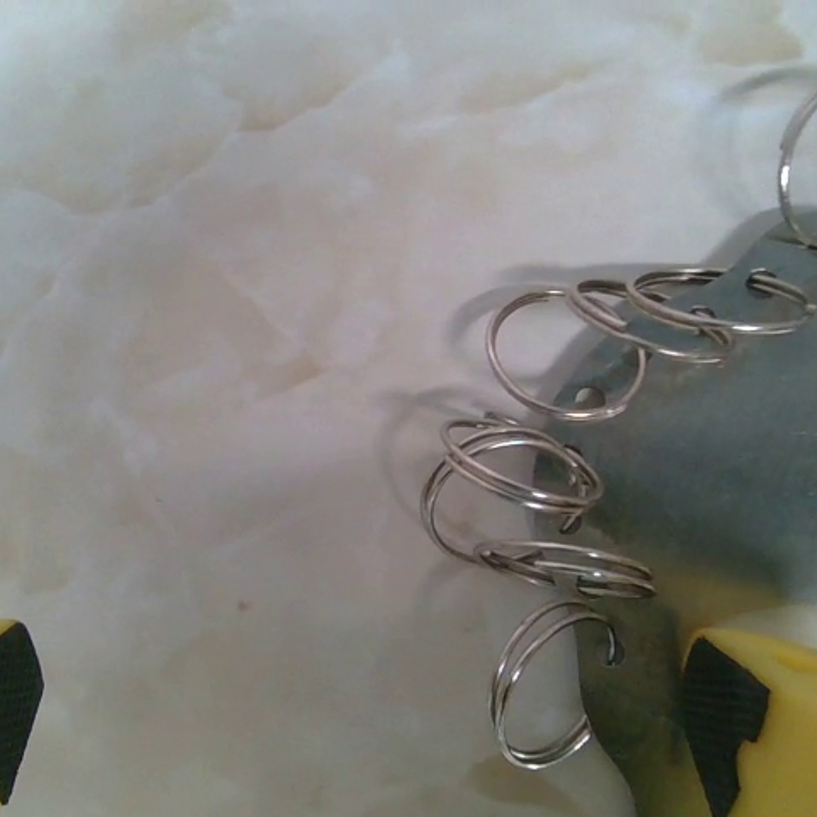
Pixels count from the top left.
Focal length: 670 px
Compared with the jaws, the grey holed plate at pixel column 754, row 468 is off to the right.
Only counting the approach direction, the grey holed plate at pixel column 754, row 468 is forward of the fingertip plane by 1.3 cm.
